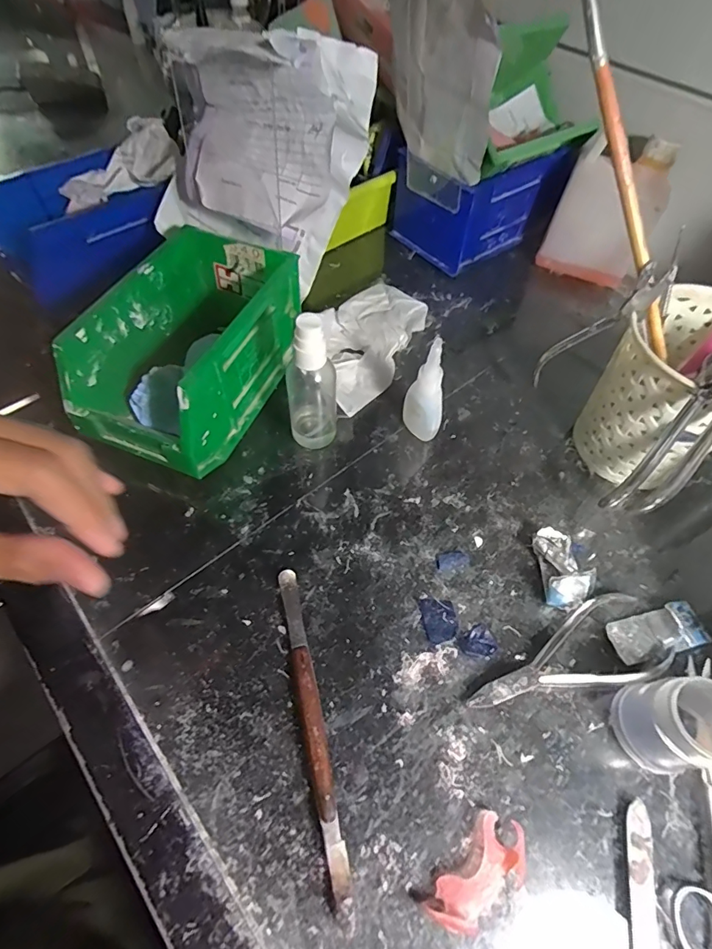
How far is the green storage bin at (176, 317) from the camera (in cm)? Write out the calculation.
Edges: (216, 235), (134, 455)
Physical size parallel to the image plane ≈ 17.9 cm
Apparent size = √((216 − 134)² + (455 − 235)²) = 235 px
Focal length ≈ 460 px
Distance from the camera = focal length × physical size ÷ apparent size = 460 × 17.9 ÷ 235 = 35.0 cm
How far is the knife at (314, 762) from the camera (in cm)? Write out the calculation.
Edges: (284, 570), (345, 909)
Physical size parallel to the image plane ≈ 19.1 cm
Apparent size = √((345 − 284)² + (909 − 570)²) = 344 px
Distance from the camera = focal length × physical size ÷ apparent size = 460 × 19.1 ÷ 344 = 25.5 cm
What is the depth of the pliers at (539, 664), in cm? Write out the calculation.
Edges: (472, 694), (672, 662)
Physical size parallel to the image plane ≈ 12.2 cm
Apparent size = √((672 − 472)² + (694 − 662)²) = 203 px
Distance from the camera = focal length × physical size ÷ apparent size = 460 × 12.2 ÷ 203 = 27.6 cm
